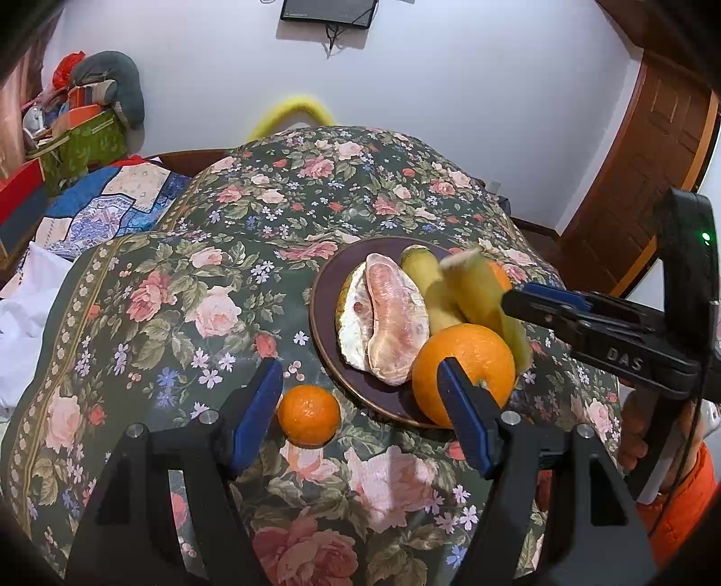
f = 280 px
Relative to the camera, is the large orange at (481, 351) nearer than the tablecloth at (180, 316)? Yep.
How far into the scene is point (379, 123), counting from the camera? (Unit: mm) Leave out the unit. 1241
Of the small orange at (309, 415) and point (180, 249), which lies nearer to the camera? small orange at (309, 415)
please estimate depth for point (285, 157)
(Unit: mm) Leave out the unit. 484
please estimate depth for point (244, 96)
(Unit: mm) Leave out the unit. 1003
Tell me the distance between the camera and point (235, 327). (Unit: mm) Leave out the unit. 188
